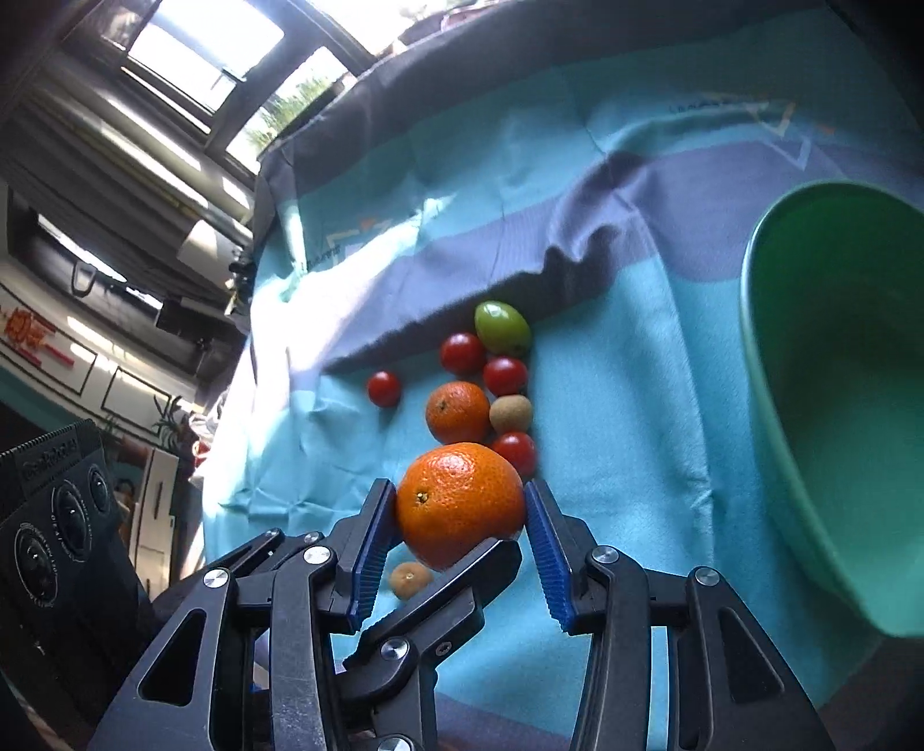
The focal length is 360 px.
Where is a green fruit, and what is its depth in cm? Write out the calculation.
Location: (502, 330)
Edge pixels: (475, 325), (530, 332)
Size in pixels = √((530 - 475)² + (332 - 325)²) = 55 px
Real size ≈ 3.8 cm
Depth = focal length · real size / size in pixels = 360 · 3.8 / 55 = 24.9 cm
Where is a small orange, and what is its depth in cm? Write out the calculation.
Location: (457, 408)
Edge pixels: (425, 413), (489, 411)
Size in pixels = √((489 - 425)² + (413 - 411)²) = 64 px
Real size ≈ 4.0 cm
Depth = focal length · real size / size in pixels = 360 · 4.0 / 64 = 22.5 cm
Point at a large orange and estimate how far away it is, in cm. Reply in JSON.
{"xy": [460, 494], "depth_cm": 10.3}
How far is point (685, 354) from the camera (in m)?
0.142
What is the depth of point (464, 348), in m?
0.251
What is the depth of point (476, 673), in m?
0.153
